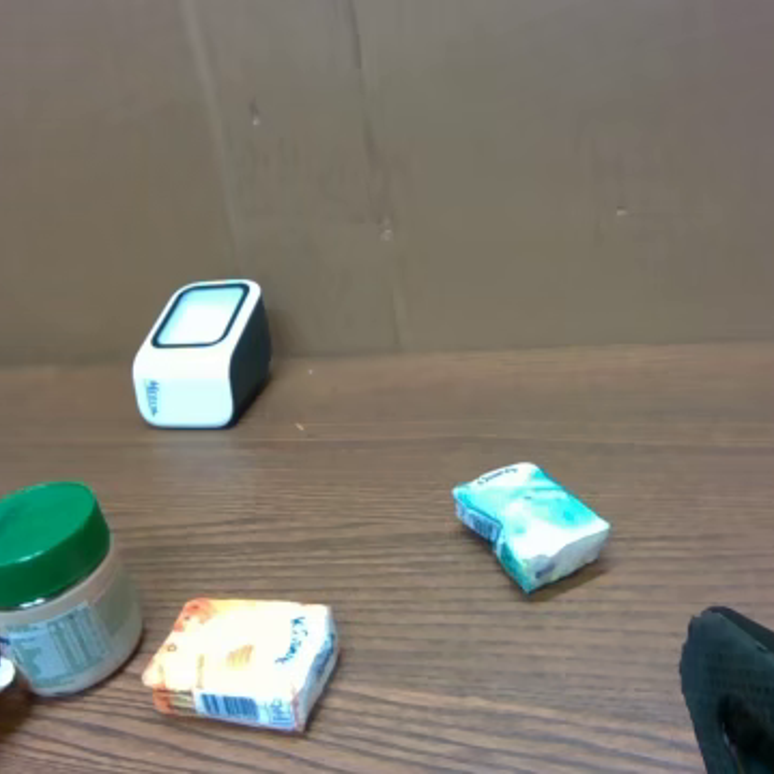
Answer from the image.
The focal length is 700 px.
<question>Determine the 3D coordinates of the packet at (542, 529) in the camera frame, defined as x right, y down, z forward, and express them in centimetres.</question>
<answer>(9.4, 7.2, 34.6)</answer>
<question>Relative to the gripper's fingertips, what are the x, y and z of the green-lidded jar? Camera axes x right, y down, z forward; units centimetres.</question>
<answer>(-13.8, 4.1, 21.0)</answer>
